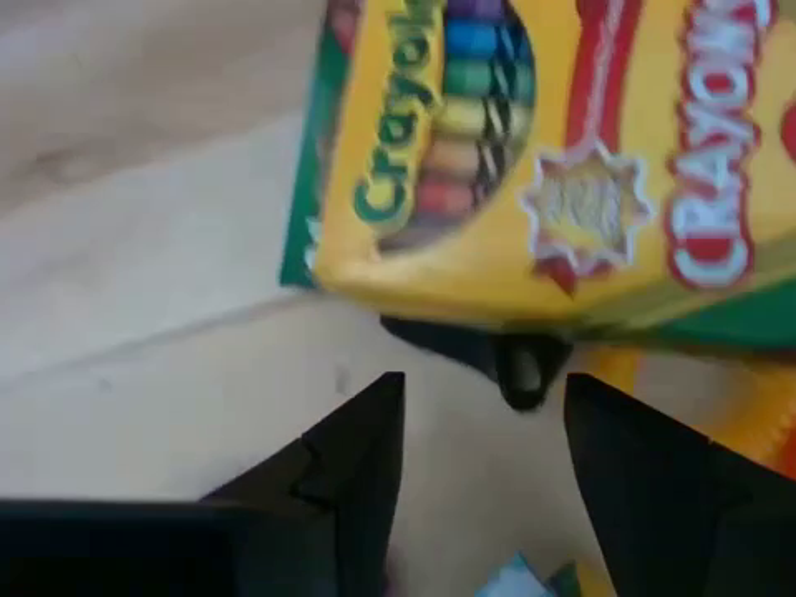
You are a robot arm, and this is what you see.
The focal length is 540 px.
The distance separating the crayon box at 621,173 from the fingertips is 1.9 inches.
